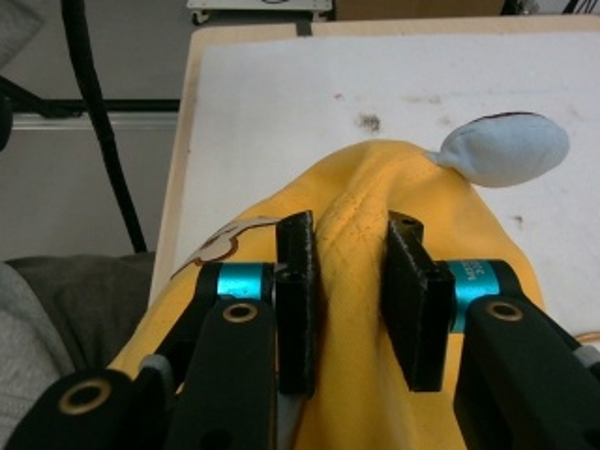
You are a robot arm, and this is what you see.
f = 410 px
<question>So is the surface at (449, 209) further from the camera than 3.1 inches, would you say?</question>
<answer>Yes.</answer>
<question>Point to a yellow cloth, then give the depth in inches.</question>
<answer>(357, 244), 4 inches</answer>
